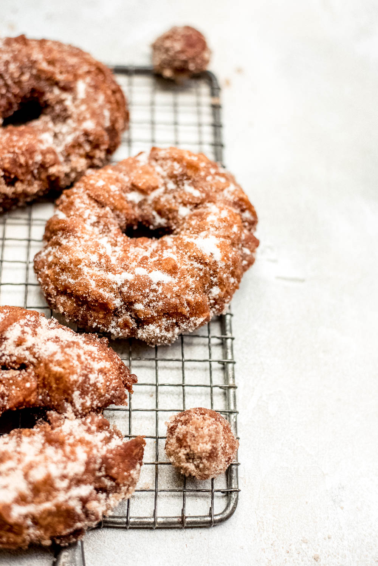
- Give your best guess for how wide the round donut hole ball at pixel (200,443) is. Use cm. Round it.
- Approximately 3 centimeters.
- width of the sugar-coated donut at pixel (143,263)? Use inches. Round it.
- About 4 inches, judging by the image.
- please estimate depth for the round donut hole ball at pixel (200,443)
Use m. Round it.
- I'd estimate 0.29 meters.
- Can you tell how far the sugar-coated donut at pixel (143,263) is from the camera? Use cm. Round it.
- About 31 centimeters from the camera.
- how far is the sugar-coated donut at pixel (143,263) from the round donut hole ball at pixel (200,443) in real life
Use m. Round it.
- It's about 0.08 meters.
